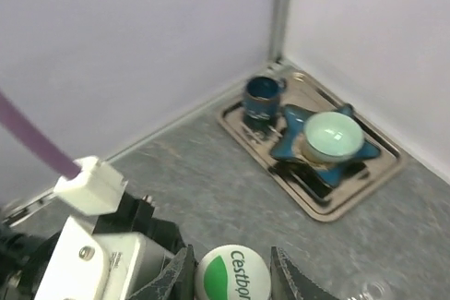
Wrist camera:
Prompt: Pushing a blind up over this picture from the bottom, which disappears first: the white Cestbon cap at (232, 277) or the dark blue cup?
Response: the white Cestbon cap

Prompt: Looking at a transparency of this image from its reverse side, is the pale green bowl at (335, 138) to the right or left?
Response: left

